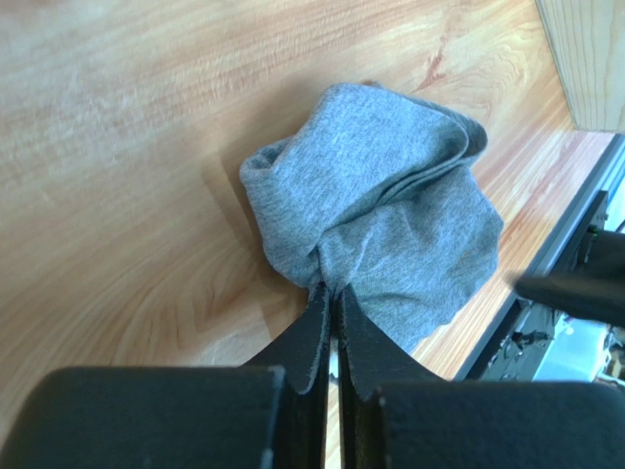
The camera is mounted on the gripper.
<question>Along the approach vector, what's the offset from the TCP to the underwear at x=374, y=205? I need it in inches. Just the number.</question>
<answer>1</answer>
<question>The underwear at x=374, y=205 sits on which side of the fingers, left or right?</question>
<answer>right</answer>
